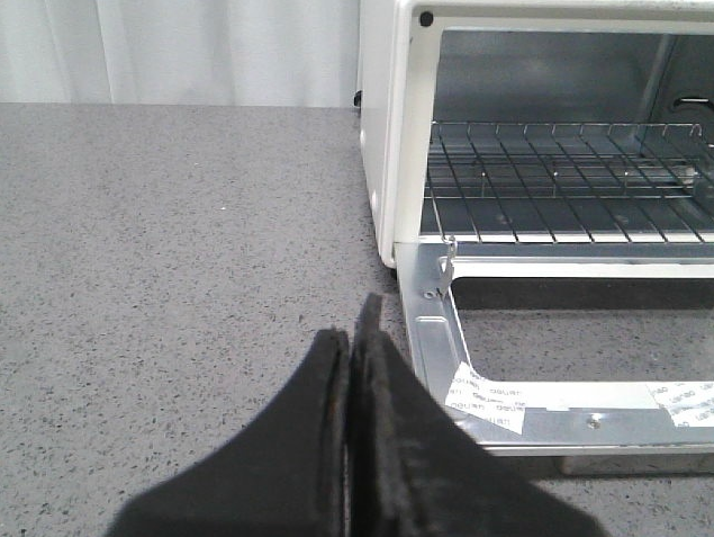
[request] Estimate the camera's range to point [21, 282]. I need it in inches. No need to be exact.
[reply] ~16 in
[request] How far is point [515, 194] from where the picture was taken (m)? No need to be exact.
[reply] ~0.49 m
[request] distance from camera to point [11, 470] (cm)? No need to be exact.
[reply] ~28 cm
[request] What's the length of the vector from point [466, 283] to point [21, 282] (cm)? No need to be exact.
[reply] ~33 cm
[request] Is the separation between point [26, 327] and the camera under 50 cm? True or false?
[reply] True
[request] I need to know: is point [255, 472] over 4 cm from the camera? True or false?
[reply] True
